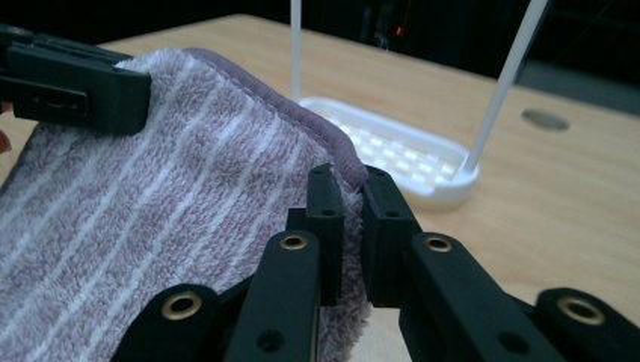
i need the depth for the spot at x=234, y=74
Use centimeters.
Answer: 14 cm
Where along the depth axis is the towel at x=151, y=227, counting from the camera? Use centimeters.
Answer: 12 cm
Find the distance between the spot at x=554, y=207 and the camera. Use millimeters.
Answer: 260 mm
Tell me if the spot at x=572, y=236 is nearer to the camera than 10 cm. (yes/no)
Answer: no
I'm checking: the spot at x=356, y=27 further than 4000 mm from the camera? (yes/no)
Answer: no
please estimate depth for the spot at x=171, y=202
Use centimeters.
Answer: 12 cm
